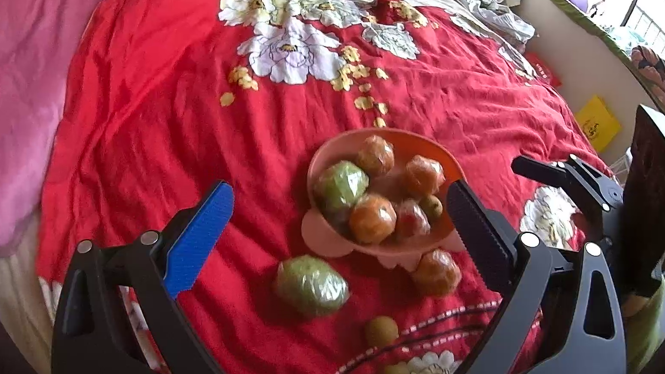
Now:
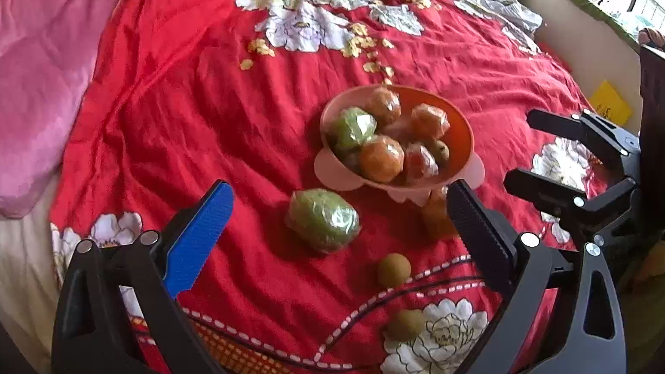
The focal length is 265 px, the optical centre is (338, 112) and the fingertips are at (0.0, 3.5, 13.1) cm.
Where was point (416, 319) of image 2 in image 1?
[401, 371]
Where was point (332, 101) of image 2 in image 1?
[321, 150]
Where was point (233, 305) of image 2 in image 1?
[227, 366]
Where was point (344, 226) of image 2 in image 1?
[333, 299]
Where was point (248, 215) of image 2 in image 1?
[236, 282]
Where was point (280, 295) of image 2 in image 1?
[271, 358]
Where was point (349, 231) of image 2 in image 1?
[338, 303]
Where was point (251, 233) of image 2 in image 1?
[240, 302]
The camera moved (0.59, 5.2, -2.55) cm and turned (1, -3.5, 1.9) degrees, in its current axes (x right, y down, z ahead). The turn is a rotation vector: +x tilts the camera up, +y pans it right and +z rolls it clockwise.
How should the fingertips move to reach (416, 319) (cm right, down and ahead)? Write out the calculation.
Match in image 1: (401, 371)
Lens distortion: too large to triangulate
Depth by eye ~ 14.0 cm
Right of the camera ~ 5.6 cm
Down from the camera ~ 14.8 cm
Offset = (right, down, depth) - fingertips = (5.6, 14.8, 14.0) - (0.0, 3.5, 13.1) = (5.6, 11.3, 0.9) cm
Between the fingers? no
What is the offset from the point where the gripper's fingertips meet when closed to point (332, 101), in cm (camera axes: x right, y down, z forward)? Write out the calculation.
Match in image 1: (321, 150)
Lens distortion: small
With the camera's turn undone = (321, 150) rotated by (-1, 3.5, -1.9) degrees = (339, 155)
Parallax in y = 155 - 101 = 54 px
Pixels from centre = 155 - 112 = 43 px
Depth = (focal length * move down - pixels from centre * move ahead) / parallax = (265 * 5.2 - 43 * (-2.55)) / 54 = (1378 - (-109.65)) / 54 = 1487.65 / 54 = 27.5 cm
Right of the camera = (x - centre x) * depth / focal length = (332 - 338) * 27.5 / 265 = -0.6 cm
Down from the camera = (y - centre y) * depth / focal length = (101 - 112) * 27.5 / 265 = -1.1 cm
Offset = (right, down, depth) - fingertips = (-0.6, -1.1, 27.5) - (0.0, 3.5, 13.1) = (-0.6, -4.6, 14.4) cm
Between the fingers? no
